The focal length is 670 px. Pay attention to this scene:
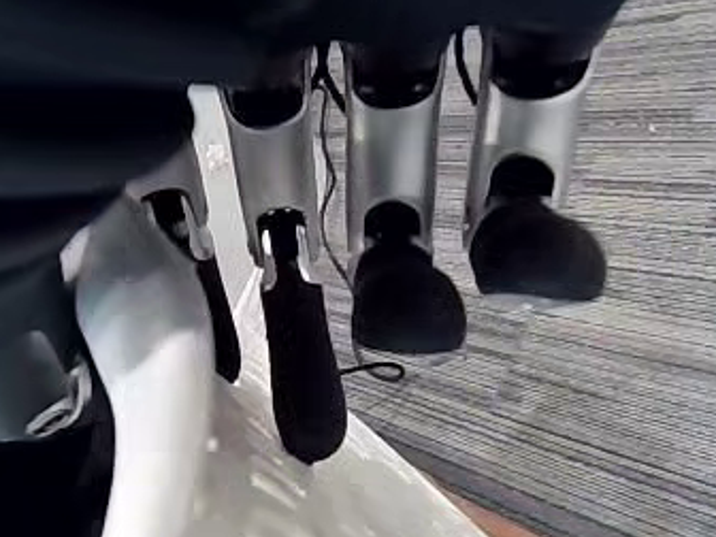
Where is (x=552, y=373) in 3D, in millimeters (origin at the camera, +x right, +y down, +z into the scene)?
(184, 103, 669)

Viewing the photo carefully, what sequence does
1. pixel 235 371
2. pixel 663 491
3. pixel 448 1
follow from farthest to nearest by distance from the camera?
pixel 663 491
pixel 235 371
pixel 448 1

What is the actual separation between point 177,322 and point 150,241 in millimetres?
13

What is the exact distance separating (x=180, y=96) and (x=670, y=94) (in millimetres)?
788

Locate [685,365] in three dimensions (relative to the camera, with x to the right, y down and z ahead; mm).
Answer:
(275, 86, 614)

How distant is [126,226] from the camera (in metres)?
0.09

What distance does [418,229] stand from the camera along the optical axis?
137mm

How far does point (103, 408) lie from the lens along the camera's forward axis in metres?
0.09

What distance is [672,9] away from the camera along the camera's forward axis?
81.6 cm

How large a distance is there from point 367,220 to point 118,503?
82mm

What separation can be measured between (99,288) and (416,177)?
0.07 m

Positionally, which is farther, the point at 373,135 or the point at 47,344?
the point at 373,135

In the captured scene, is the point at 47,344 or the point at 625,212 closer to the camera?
the point at 47,344

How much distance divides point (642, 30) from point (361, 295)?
0.80 metres

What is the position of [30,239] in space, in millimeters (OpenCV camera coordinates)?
(-30, -3, 60)

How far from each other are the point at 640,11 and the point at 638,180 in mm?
228

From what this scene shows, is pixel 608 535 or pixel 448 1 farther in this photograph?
pixel 608 535

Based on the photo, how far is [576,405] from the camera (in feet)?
2.11

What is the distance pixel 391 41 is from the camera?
0.264ft

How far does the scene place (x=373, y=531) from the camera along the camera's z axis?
0.11 metres

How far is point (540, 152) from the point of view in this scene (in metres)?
0.12

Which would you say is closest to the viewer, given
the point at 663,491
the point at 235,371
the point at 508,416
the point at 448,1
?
the point at 448,1

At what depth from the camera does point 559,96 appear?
0.12 meters
